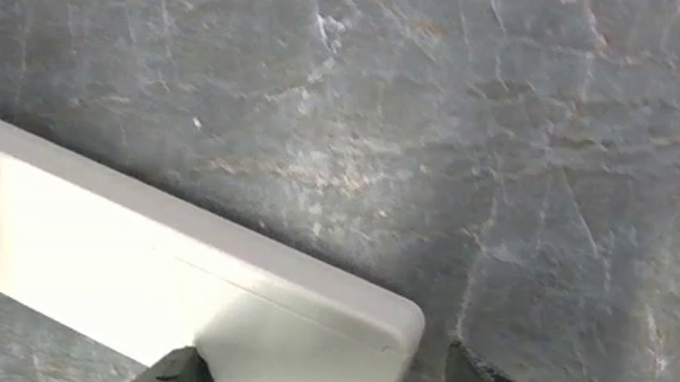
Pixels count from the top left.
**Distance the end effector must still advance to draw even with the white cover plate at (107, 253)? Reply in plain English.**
For the fingertips to be even with the white cover plate at (107, 253), the arm must advance 0.019 meters.

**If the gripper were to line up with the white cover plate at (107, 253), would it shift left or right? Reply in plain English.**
Relative to the end effector, the white cover plate at (107, 253) falls on the left.

